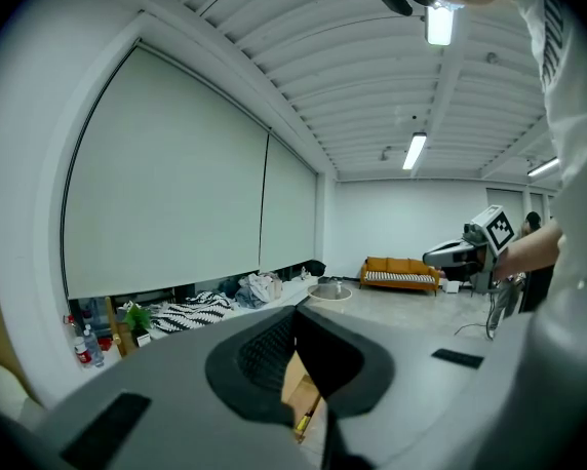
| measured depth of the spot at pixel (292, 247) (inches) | 101 |
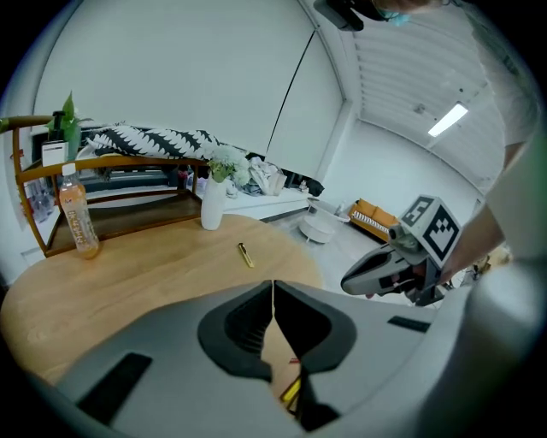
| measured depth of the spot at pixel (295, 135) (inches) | 58 |
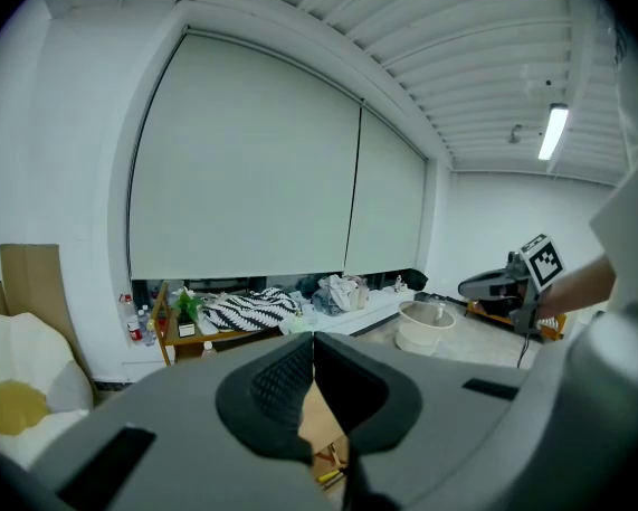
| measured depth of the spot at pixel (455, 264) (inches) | 115 |
